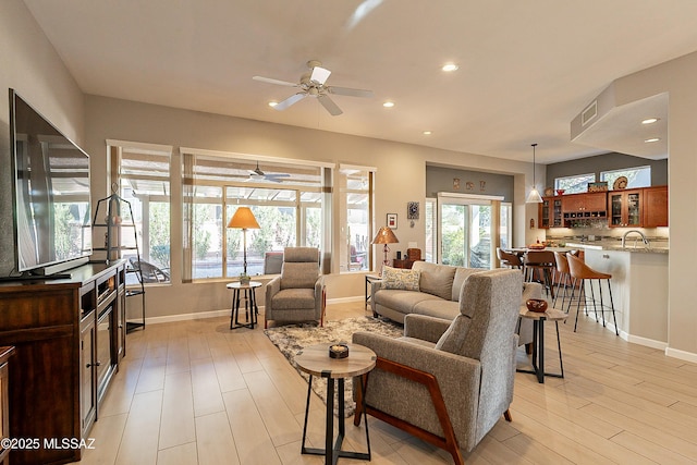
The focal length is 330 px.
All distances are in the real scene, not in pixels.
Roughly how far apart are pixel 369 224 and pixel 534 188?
413cm

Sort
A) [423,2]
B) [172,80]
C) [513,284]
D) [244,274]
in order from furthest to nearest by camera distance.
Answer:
[244,274]
[172,80]
[423,2]
[513,284]

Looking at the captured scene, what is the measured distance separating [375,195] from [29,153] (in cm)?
488

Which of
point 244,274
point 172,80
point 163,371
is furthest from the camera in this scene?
point 244,274

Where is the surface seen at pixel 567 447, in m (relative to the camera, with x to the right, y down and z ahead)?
(1.33, 1.30, 2.02)

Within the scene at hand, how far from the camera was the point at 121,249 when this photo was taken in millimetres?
4156

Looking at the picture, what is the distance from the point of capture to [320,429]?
2.19m

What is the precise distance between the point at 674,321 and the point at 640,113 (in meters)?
2.44

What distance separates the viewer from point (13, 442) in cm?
175

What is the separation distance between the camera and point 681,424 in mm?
2262

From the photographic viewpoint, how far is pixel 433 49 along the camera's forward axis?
3.20 m

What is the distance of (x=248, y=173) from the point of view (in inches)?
209

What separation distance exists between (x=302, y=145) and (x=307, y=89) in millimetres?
2109

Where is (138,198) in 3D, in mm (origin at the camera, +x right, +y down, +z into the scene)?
(-2916, -470, 4641)

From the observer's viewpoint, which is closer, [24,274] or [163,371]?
[24,274]

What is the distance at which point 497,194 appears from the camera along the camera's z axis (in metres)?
8.59

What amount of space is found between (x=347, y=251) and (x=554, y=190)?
6122 mm

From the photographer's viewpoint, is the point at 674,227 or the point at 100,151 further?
the point at 100,151

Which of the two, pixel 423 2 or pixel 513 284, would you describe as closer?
pixel 513 284

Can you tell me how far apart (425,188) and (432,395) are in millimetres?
5586

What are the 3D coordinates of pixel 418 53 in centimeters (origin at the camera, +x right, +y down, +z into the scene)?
(69, -176, 328)

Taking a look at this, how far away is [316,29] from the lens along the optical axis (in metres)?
2.90

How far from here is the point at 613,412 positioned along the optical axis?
2398mm
